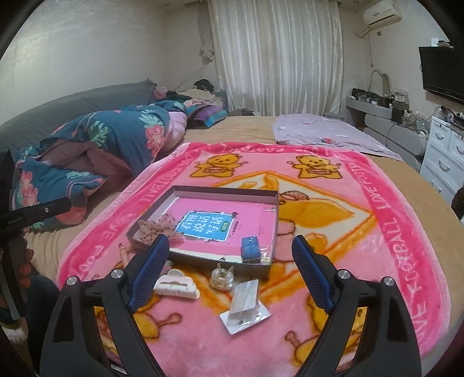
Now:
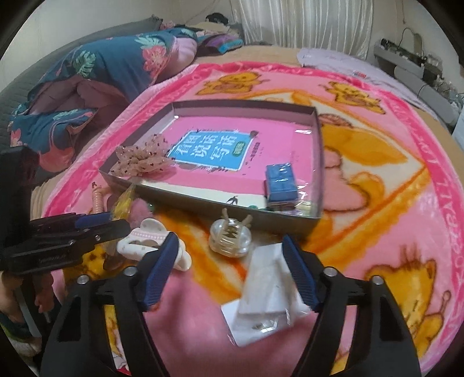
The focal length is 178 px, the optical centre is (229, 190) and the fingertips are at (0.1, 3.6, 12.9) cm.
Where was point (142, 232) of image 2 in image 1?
[169, 277]
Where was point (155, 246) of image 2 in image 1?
[179, 284]
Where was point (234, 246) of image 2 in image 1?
[224, 282]
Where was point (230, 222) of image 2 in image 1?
[222, 270]
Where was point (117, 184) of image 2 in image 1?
[141, 246]
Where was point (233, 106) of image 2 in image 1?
[219, 193]
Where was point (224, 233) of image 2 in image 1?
[219, 275]
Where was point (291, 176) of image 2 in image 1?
[256, 243]
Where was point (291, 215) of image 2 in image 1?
[256, 265]
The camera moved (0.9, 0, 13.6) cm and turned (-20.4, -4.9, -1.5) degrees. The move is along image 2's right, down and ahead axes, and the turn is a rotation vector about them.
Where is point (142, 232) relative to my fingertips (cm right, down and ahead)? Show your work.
Match in image 1: (169, 277)
Lens distortion: noticeable, but triangulation still works here
With the camera's turn undone = (169, 277) rotated by (20.4, 4.9, 1.5) degrees = (189, 205)
Shift in x = 189 - 142 = 47 px
Pixels from centre = 189 - 229 = -40 px
Depth = (focal length · move right - pixels from centre · move ahead) / shift = (178 · 0.9 - (-40) · 13.6) / 47 = (160.2 - (-544)) / 47 = 704.2 / 47 = 15.0 cm
Right of the camera ≈ -8.2 cm
Down from the camera ≈ 4.0 cm
Offset = (right, down, depth) - fingertips = (-8.2, 4.0, 15.0) - (0.1, 3.6, 12.9) = (-8.3, 0.4, 2.1) cm
Between the fingers? no
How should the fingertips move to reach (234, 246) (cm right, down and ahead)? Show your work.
Match in image 1: (224, 282)
Lens distortion: too large to triangulate
Depth by eye ≈ 14.1 cm
Right of the camera ≈ 0.3 cm
Down from the camera ≈ 4.6 cm
Offset = (right, down, depth) - fingertips = (0.3, 4.6, 14.1) - (0.1, 3.6, 12.9) = (0.2, 1.0, 1.2) cm
Between the fingers? maybe
